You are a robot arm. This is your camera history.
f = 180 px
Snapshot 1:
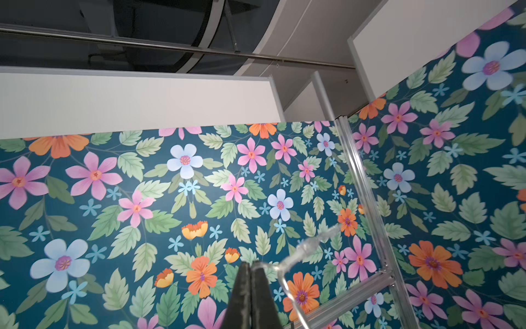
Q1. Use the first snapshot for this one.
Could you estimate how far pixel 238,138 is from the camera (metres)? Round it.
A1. 0.56 m from the camera.

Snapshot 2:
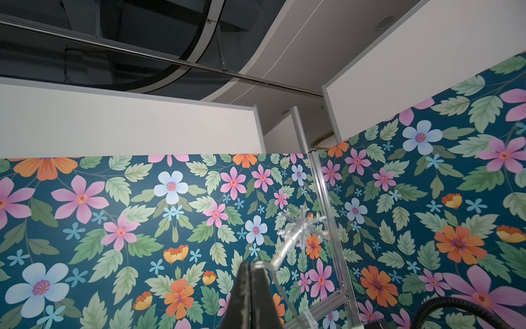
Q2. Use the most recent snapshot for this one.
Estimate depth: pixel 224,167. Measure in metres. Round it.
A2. About 0.62 m.

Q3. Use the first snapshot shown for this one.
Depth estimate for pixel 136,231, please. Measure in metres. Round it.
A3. Estimated at 0.42 m.

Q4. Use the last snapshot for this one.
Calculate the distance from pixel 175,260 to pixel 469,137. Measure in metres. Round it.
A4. Just about 0.78 m.

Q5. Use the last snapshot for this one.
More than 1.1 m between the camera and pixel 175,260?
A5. No

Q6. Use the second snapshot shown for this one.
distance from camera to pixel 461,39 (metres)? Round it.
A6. Maybe 0.47 m.

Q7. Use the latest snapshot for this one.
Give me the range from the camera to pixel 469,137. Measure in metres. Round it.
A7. Roughly 0.44 m.

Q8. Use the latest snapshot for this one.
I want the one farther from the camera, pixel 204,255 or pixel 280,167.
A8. Looks like pixel 280,167.

